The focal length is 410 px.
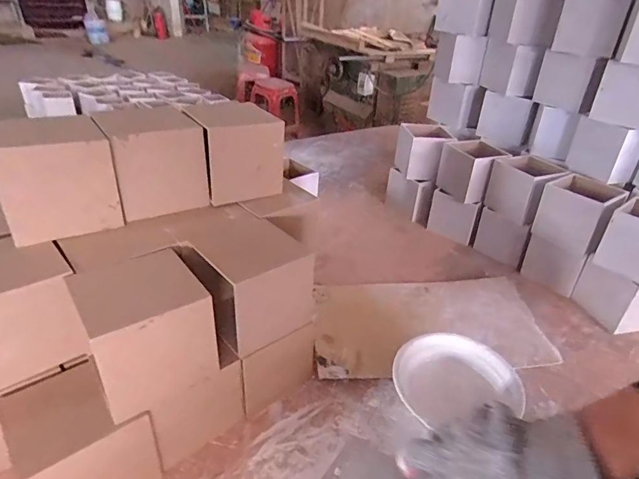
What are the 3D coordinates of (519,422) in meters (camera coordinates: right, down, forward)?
(0.166, 0.151, 0.327)

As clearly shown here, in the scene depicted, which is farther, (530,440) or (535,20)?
(535,20)

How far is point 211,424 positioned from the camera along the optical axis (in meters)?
0.547

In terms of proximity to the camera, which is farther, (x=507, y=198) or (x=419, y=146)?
(x=419, y=146)

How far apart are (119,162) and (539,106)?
83.2 centimetres

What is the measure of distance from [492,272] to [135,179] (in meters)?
0.695

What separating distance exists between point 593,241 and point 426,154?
412 mm

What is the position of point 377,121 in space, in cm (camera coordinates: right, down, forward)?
(41.0, -82.6, 285.1)

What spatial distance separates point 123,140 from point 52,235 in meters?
0.136

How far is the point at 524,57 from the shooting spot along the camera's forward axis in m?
0.864

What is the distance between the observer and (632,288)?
2.192 ft

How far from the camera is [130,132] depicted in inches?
20.27

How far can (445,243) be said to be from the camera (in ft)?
3.165

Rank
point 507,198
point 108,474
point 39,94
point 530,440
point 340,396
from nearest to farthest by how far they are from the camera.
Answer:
1. point 530,440
2. point 108,474
3. point 340,396
4. point 507,198
5. point 39,94

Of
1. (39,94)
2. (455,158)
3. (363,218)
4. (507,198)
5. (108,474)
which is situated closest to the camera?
(108,474)

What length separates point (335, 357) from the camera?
2.080ft

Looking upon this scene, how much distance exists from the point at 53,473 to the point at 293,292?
28.2cm

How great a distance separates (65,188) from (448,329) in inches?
23.57

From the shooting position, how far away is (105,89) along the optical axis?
222.1 centimetres

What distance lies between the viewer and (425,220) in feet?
3.320

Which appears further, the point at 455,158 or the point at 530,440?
the point at 455,158

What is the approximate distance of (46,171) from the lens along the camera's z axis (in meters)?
0.471

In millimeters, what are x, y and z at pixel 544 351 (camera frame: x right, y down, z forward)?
(377, 187, 658)
